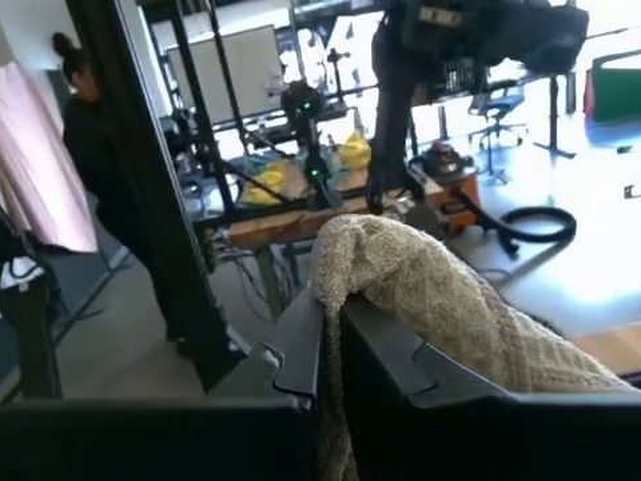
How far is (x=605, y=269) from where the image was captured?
2420 millimetres

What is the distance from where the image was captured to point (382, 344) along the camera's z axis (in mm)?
76

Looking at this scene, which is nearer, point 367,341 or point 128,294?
point 367,341

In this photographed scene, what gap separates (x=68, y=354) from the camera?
104.94 inches

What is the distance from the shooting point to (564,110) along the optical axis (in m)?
4.424

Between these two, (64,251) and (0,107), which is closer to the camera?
(0,107)

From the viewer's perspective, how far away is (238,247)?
1.641 m

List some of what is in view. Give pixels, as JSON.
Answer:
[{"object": "person", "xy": [98, 148]}]

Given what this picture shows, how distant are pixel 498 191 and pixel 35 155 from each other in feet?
12.103

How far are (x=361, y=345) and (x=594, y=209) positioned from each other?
11.880 ft

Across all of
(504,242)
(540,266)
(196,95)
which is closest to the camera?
(196,95)

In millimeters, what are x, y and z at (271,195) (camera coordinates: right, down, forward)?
(-202, -183, 1775)

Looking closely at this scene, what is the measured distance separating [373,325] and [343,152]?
1.939 meters

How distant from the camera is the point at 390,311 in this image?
0.348 feet

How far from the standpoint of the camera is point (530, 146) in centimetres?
470.7

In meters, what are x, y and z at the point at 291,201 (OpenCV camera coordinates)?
(-0.113, -0.152, 1.678)

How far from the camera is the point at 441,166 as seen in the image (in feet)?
10.283

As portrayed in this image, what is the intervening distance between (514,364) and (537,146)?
5175 mm
